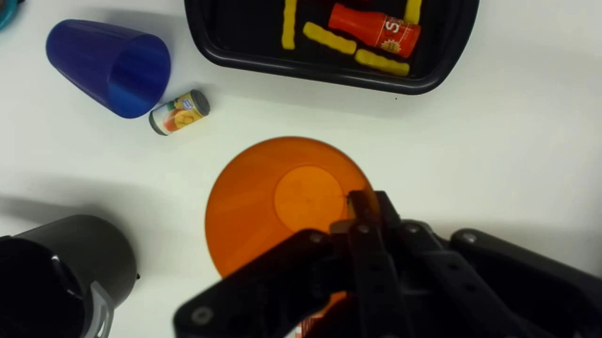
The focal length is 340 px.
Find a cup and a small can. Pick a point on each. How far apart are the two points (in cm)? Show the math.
Cup: pixel (111, 59), depth: about 27.3 cm
Small can: pixel (186, 109), depth: about 32.4 cm
Gap in the image plane: about 5.3 cm
Depth gap = 32.4 - 27.3 = 5.1 cm
Straight-line distance = sqrt(gap in the image plane^2 + depth gap^2) = sqrt(5.3^2 + 5.1^2) = 7.4 cm
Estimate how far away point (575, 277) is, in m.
0.099
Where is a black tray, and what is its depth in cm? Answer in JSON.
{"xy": [235, 25], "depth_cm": 33.0}
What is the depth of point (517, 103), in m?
0.339
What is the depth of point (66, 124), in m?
0.357
